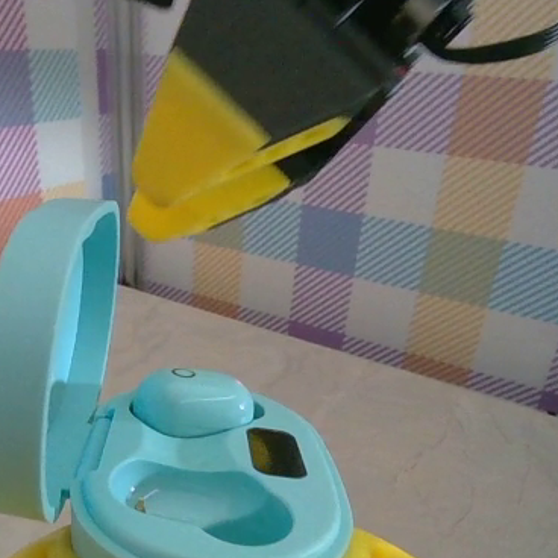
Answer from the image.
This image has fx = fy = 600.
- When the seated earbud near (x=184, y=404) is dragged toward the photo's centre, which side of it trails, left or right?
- Left.
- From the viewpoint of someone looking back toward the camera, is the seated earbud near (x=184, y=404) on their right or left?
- Right.
